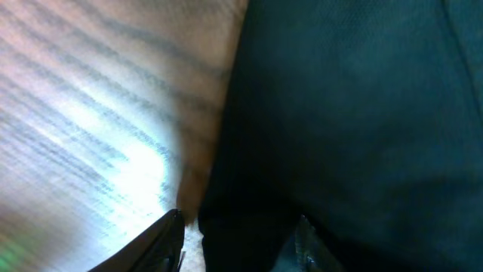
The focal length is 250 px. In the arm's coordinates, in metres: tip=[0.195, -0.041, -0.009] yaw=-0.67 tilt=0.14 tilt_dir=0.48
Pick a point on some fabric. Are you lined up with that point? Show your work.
Fabric: pixel (351, 143)
Going straight down, the gripper lands at: (239, 220)
Offset right in the image: about 0.039 m
Offset up in the image: about 0.032 m
Image right, in the arm's axes = (cos(yaw), sin(yaw)) = (cos(-0.67), sin(-0.67)) = (0.784, -0.621)
Image up, in the arm's axes = (-sin(yaw), cos(yaw)) = (0.621, 0.784)
Move = offset right * image right + offset up * image up = 0.039 * (0.784, -0.621) + 0.032 * (0.621, 0.784) = (0.050, 0.001) m
Target = tip + move = (0.195, -0.041) + (0.050, 0.001) = (0.245, -0.040) m
Distance to move = sqrt(0.050^2 + 0.001^2) = 0.050 m
Lined up (within 0.02 m)? 0.050 >= 0.02, so no
